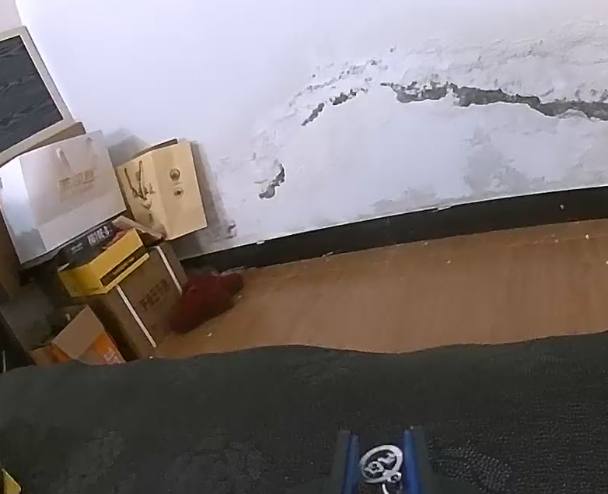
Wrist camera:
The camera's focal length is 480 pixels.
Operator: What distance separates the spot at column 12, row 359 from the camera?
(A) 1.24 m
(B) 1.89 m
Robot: A
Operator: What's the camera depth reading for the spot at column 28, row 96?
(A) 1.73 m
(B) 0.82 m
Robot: A
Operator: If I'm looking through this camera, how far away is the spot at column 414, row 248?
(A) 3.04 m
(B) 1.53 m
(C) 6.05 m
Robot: B
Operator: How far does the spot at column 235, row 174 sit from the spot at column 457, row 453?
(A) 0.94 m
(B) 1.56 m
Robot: B
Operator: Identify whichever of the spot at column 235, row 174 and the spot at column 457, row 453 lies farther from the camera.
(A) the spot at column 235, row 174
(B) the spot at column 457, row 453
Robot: A
